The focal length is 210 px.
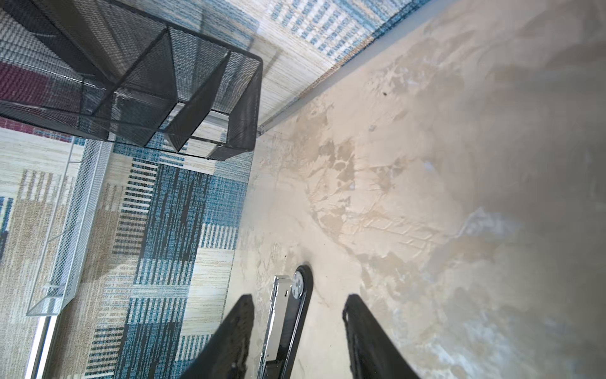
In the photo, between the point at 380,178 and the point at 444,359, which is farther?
the point at 380,178

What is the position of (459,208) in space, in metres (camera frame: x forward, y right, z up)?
(0.123, 0.093, -0.012)

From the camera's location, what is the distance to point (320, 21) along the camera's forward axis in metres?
0.247

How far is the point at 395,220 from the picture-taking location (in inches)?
6.32

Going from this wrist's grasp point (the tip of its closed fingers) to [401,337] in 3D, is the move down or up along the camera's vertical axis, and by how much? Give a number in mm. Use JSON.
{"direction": "down", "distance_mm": 42}

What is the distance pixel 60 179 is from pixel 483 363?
31.24 inches

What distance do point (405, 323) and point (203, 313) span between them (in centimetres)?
70.7

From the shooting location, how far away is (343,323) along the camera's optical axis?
0.620 ft

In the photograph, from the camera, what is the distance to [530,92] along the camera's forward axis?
10.5cm

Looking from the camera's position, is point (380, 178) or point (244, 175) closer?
point (380, 178)

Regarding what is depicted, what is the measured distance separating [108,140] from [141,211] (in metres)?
0.202

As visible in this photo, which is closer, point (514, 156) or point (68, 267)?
point (514, 156)

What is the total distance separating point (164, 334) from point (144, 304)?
0.343ft

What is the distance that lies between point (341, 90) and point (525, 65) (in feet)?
0.570

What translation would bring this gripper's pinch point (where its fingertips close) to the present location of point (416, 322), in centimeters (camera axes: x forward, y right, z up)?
(3.9, 7.4, -2.9)

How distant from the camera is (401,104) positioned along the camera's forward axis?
175mm

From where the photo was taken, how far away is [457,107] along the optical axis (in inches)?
5.32

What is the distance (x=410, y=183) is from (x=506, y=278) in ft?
0.234

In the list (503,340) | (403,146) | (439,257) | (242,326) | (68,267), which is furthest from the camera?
(68,267)

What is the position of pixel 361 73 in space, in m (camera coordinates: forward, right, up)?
(0.232, 0.067, 0.116)

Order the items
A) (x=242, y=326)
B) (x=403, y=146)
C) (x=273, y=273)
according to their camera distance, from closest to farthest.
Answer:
(x=242, y=326) → (x=403, y=146) → (x=273, y=273)

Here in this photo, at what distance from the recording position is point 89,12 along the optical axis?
1.033ft

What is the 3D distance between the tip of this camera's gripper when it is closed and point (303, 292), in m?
0.161

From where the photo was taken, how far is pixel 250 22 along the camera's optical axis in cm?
27.5

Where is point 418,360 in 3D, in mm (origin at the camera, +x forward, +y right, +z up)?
(128, 72, -98)

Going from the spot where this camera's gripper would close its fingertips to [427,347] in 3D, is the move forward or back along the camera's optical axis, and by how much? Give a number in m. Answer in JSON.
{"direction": "forward", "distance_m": 0.031}

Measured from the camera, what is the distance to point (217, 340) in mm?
67
